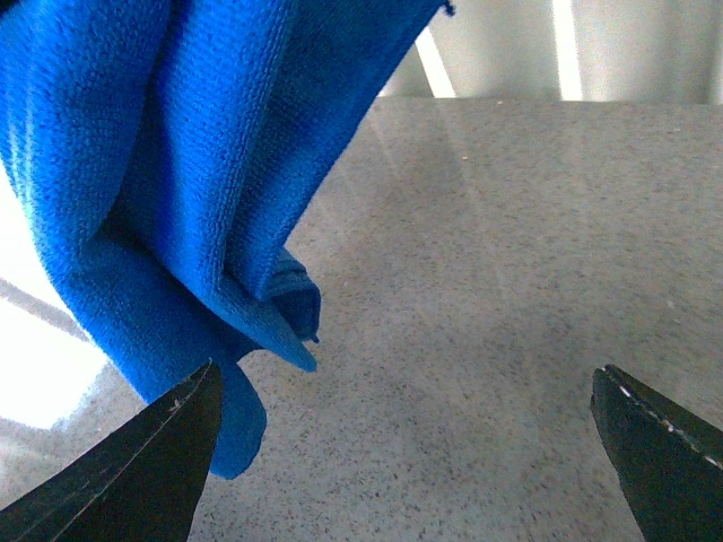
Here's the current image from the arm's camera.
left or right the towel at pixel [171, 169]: Left
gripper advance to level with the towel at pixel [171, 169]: 0.04m
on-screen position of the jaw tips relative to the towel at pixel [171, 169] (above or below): Below
